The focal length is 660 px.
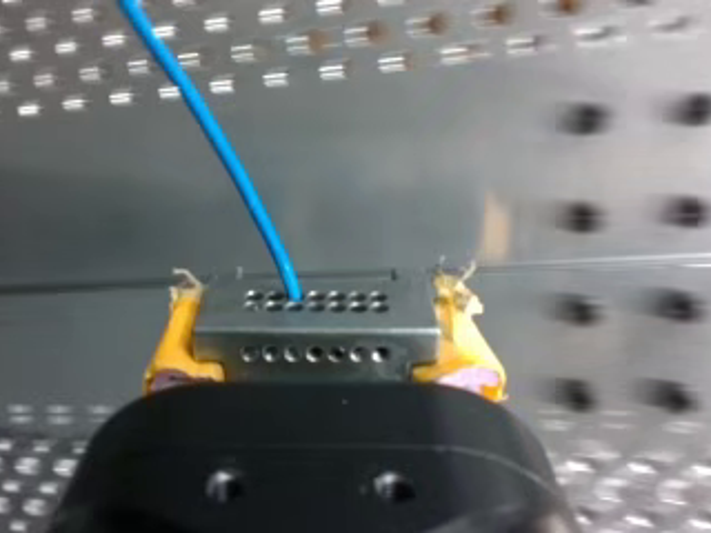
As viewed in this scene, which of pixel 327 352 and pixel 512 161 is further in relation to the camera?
pixel 512 161

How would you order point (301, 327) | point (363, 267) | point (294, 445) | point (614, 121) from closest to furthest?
point (294, 445)
point (301, 327)
point (614, 121)
point (363, 267)

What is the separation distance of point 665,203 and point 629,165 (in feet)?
0.053

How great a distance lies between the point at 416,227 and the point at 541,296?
0.156ft

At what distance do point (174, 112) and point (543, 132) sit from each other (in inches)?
5.03

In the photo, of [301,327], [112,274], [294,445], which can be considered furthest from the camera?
[112,274]

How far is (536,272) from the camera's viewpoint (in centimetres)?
22.6

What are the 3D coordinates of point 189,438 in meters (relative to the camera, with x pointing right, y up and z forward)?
(-0.019, -0.020, 0.076)

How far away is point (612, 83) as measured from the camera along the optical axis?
209 mm

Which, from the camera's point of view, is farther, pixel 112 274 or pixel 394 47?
pixel 112 274

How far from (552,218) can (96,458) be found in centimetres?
17.8

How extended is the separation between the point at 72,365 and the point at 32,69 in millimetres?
118

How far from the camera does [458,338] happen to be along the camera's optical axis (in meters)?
0.124

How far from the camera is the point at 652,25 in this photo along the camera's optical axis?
204mm

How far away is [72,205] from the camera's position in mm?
255

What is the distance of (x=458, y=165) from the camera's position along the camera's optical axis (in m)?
0.224

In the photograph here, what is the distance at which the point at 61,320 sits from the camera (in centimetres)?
26.8

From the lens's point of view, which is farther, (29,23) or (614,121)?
(29,23)

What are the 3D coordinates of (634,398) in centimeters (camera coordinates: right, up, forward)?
(9.3, -4.4, 22.9)

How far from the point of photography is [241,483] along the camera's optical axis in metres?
0.071

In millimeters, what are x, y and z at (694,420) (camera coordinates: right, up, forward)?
(111, -51, 227)

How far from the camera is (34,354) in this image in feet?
0.899
